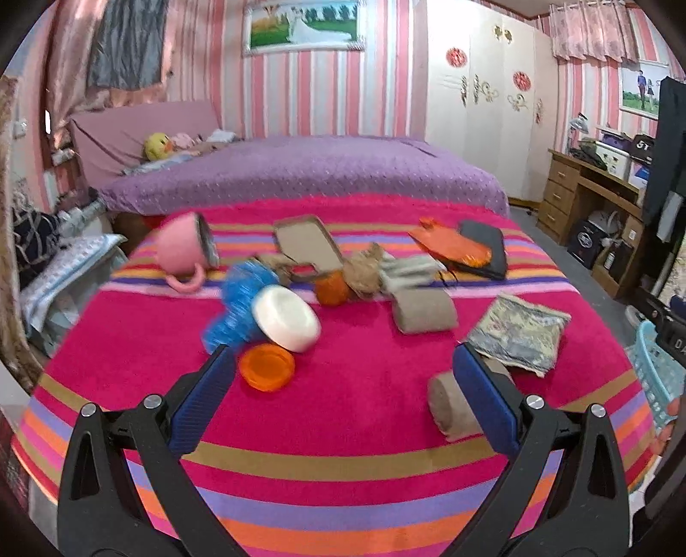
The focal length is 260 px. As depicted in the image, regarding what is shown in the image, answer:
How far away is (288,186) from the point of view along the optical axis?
0.99 m

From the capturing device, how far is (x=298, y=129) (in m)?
2.58

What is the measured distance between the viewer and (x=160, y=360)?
0.631ft

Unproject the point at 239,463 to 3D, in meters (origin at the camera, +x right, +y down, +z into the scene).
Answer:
(-0.068, 0.126, 0.131)

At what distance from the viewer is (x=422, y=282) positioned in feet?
0.93

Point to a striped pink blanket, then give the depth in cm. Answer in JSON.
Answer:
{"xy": [352, 411], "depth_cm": 17.1}

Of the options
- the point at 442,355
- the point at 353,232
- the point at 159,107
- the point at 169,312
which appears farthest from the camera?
the point at 159,107

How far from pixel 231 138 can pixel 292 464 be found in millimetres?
2947

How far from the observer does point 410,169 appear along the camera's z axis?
1.00 metres

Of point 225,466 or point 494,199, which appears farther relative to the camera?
point 494,199

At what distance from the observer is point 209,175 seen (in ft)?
3.26

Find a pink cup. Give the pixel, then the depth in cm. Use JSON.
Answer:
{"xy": [182, 246], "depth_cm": 27.2}

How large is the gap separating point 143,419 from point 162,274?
12.44 inches

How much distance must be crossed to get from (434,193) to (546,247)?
4.308 feet

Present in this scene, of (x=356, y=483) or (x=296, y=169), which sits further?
(x=296, y=169)

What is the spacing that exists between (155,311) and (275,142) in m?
1.97

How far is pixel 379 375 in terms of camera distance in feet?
0.65

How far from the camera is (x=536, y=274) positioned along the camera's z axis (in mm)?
319

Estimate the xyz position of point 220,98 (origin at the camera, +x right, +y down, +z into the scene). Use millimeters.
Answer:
(-1393, -1981, 2303)
